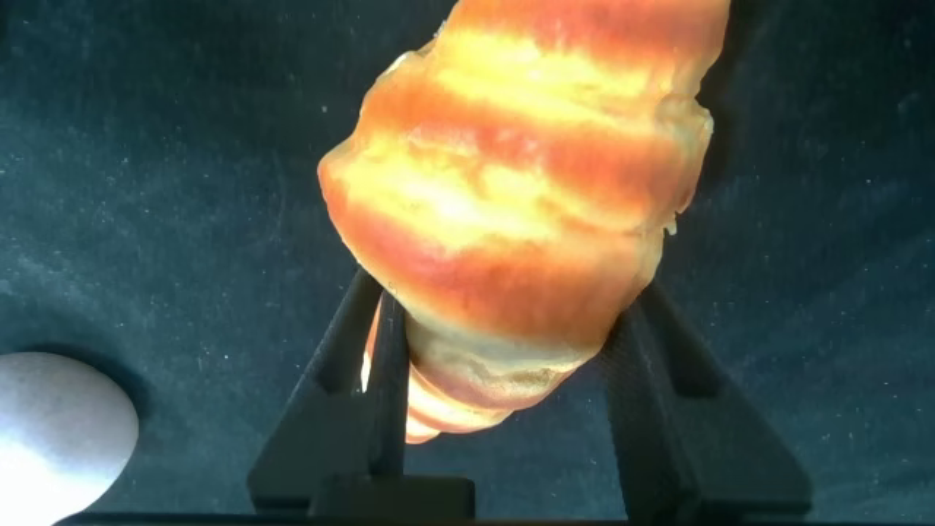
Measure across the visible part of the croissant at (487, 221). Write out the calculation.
Real size: about 7.3 cm
Endpoints: (332, 221), (674, 221)
Apparent size = 674 - 332 = 342 px
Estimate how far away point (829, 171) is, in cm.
10.6
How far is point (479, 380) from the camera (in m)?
0.11
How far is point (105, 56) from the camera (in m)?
0.11
